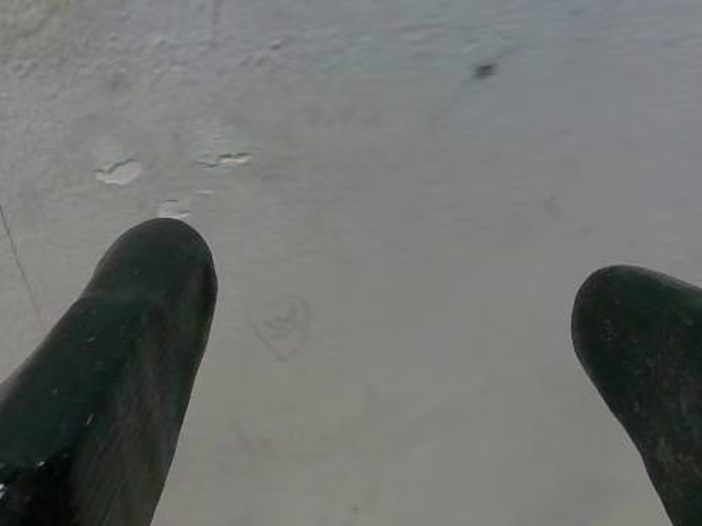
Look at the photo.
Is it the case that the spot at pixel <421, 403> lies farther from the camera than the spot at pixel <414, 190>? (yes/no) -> yes
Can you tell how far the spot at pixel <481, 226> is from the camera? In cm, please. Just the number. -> 28.8
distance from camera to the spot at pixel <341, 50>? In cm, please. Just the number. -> 22.4
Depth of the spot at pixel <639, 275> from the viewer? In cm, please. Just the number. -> 9.5
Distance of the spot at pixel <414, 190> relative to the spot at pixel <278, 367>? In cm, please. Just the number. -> 11.5
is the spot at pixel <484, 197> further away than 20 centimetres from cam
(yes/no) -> yes
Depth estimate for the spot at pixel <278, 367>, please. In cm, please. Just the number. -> 31.1
